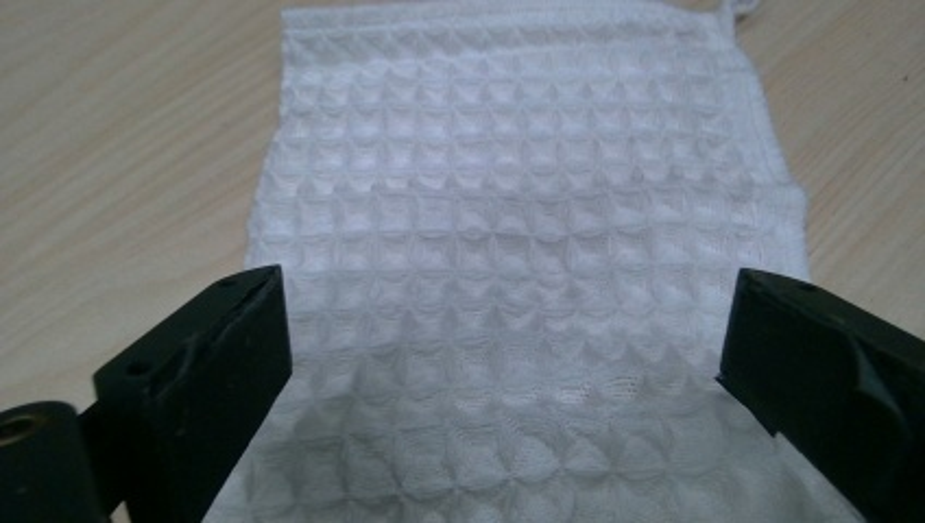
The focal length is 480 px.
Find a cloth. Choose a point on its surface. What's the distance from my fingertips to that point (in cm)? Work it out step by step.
Where the fingertips would meet: at (502, 293), depth: about 11.4 cm
Cloth: at (524, 219), depth: about 14.4 cm
Ahead = object depth - fingertip depth = 14.4 - 11.4 = 3.0 cm
Right of the fingertips: about 0.9 cm
Down from the fingertips: about -2.1 cm
Straight-line distance = sqrt(ahead^2 + right^2 + down^2) = sqrt(3.0^2 + 0.9^2 + (-2.1)^2) = 3.8 cm
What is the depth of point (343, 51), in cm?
17.4
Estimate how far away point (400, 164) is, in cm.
15.3
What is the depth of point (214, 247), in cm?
14.4
